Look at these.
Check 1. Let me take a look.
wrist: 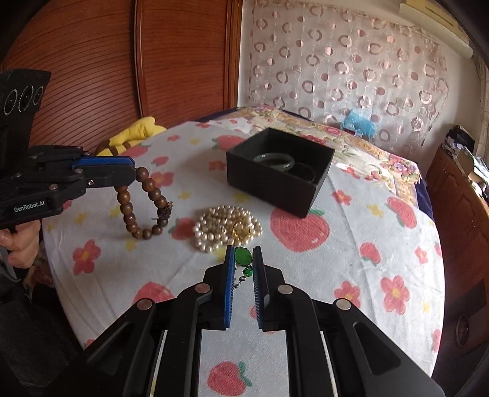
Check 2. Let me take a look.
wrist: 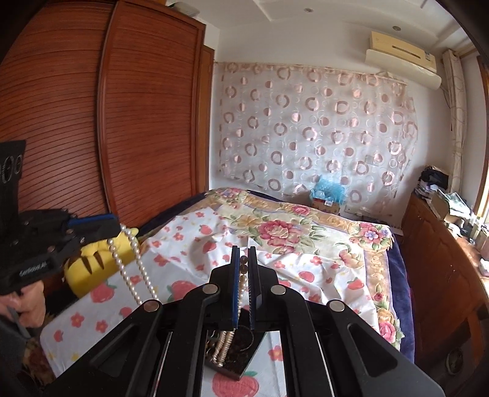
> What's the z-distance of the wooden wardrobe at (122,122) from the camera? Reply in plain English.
Looking through the camera, the wooden wardrobe at (122,122) is about 735 mm away.
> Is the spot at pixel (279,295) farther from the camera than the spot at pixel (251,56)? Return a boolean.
False
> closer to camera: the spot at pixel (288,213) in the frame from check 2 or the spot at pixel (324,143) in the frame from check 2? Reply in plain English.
Of the two, the spot at pixel (288,213) in the frame from check 2 and the spot at pixel (324,143) in the frame from check 2, the one nearest the camera is the spot at pixel (288,213) in the frame from check 2.
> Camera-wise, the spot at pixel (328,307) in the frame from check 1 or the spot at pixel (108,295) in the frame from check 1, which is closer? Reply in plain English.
Measured from the camera, the closer of the spot at pixel (328,307) in the frame from check 1 and the spot at pixel (108,295) in the frame from check 1 is the spot at pixel (328,307) in the frame from check 1.
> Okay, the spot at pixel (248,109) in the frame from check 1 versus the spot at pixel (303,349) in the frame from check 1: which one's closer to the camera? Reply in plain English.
Comparing how far the spot at pixel (248,109) in the frame from check 1 and the spot at pixel (303,349) in the frame from check 1 are from the camera, the nearer is the spot at pixel (303,349) in the frame from check 1.
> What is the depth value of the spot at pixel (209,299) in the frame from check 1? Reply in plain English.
The estimated depth of the spot at pixel (209,299) in the frame from check 1 from the camera is 75 mm.
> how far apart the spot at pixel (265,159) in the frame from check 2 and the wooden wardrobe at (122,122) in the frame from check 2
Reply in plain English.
The actual distance between the spot at pixel (265,159) in the frame from check 2 and the wooden wardrobe at (122,122) in the frame from check 2 is close to 1601 mm.
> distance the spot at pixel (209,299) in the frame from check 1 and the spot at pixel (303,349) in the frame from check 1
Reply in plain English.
The estimated distance from the spot at pixel (303,349) in the frame from check 1 to the spot at pixel (209,299) in the frame from check 1 is 46 mm.
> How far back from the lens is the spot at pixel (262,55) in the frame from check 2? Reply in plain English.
The spot at pixel (262,55) in the frame from check 2 has a depth from the camera of 1608 mm.
